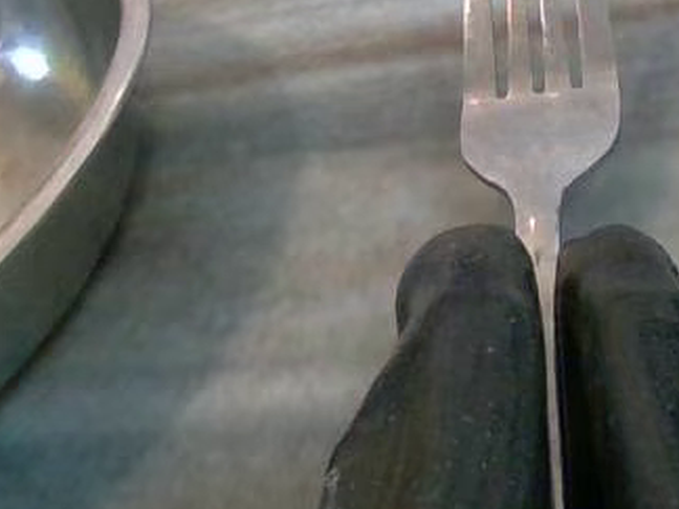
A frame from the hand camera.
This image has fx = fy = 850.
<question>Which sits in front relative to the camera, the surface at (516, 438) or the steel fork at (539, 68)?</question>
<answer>The surface at (516, 438).</answer>
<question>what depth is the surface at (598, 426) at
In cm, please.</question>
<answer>6.7 cm.</answer>
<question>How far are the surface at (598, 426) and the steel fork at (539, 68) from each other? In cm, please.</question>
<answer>8.8 cm.</answer>
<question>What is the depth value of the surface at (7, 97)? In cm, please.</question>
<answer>17.7 cm.</answer>
